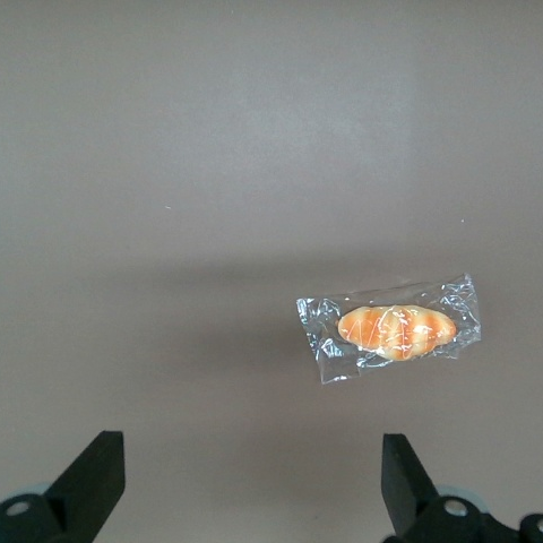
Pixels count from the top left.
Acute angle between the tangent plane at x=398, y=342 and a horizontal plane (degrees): 3°
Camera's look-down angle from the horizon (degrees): 79°
